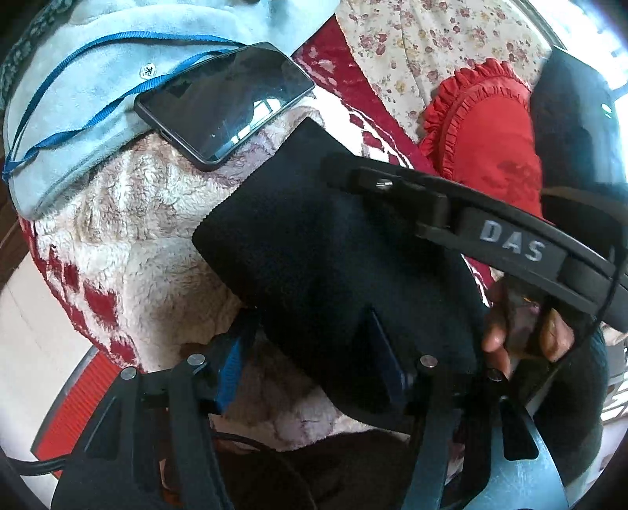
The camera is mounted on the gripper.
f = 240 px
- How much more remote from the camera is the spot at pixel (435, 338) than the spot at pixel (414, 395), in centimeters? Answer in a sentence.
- It's 7.5cm farther away.
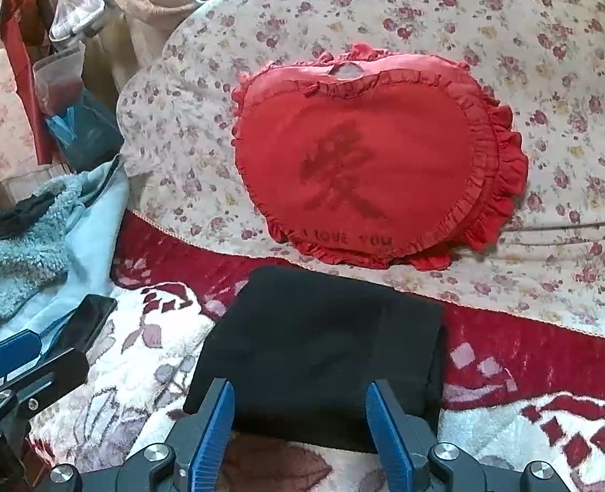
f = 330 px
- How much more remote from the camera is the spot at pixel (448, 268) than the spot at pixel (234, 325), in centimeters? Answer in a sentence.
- It's 17.1cm farther away.
